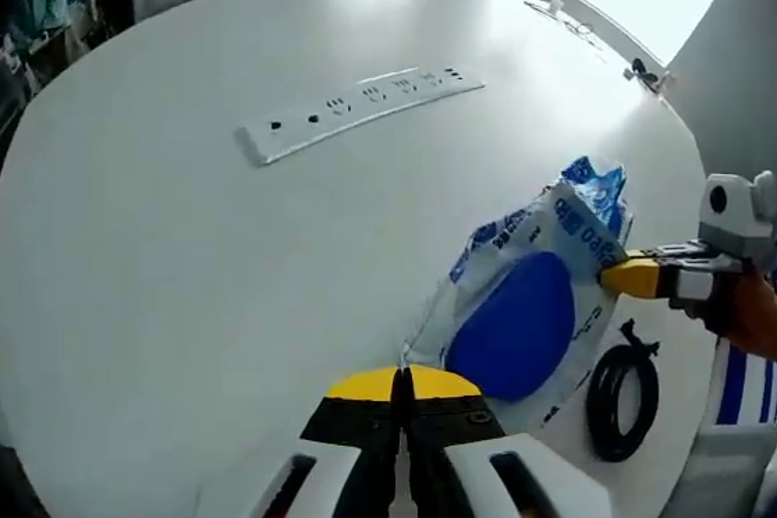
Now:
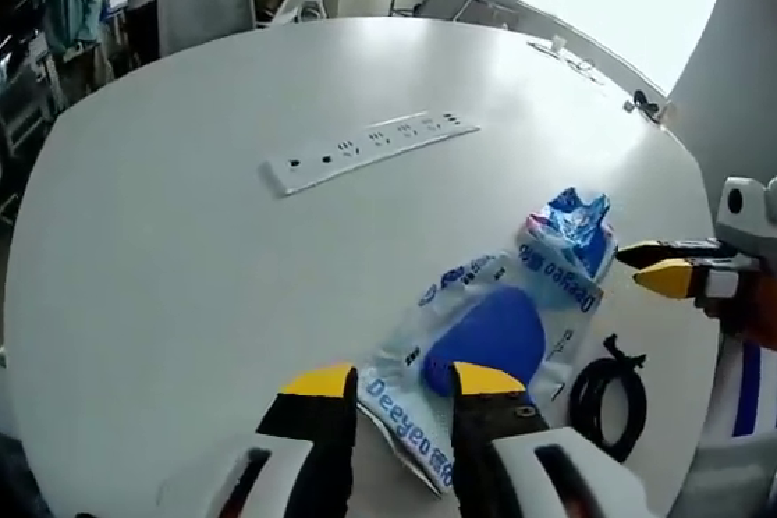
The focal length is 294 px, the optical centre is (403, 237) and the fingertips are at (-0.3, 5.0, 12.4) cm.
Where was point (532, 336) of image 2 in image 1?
[562, 313]
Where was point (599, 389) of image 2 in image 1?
[618, 377]
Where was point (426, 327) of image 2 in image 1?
[454, 307]
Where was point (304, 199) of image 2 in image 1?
[290, 166]
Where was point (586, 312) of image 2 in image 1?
[609, 292]
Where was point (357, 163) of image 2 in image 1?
[347, 124]
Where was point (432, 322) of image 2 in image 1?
[460, 300]
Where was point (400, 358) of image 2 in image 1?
[429, 346]
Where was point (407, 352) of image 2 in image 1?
[432, 339]
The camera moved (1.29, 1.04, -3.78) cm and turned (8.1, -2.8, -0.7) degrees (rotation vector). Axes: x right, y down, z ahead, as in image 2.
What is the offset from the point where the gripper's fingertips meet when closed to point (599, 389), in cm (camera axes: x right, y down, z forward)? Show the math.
In image 1: (618, 377)
Lens distortion: too large to triangulate
Estimated depth ~ 18.9 cm
Right of the camera ~ 17.1 cm
Down from the camera ~ 13.2 cm
Offset = (right, down, depth) - fingertips = (17.1, 13.2, 18.9) - (-0.3, 5.0, 12.4) = (17.4, 8.2, 6.5) cm
Between the fingers? no
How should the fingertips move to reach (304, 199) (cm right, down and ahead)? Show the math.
In image 1: (290, 166)
Lens distortion: too large to triangulate
Estimated depth ~ 25.7 cm
Right of the camera ~ -9.1 cm
Down from the camera ~ -3.5 cm
Offset = (right, down, depth) - fingertips = (-9.1, -3.5, 25.7) - (-0.3, 5.0, 12.4) = (-8.8, -8.5, 13.3) cm
Between the fingers? no
